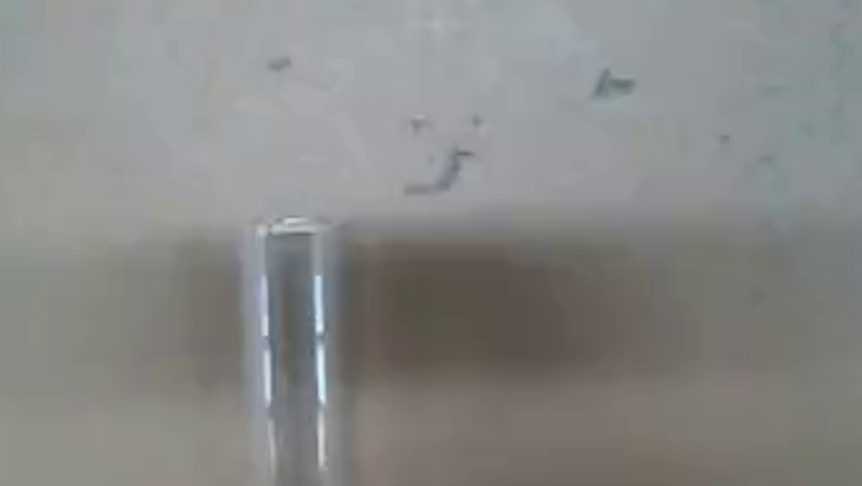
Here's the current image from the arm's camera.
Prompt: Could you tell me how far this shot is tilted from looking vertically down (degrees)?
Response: 3°.

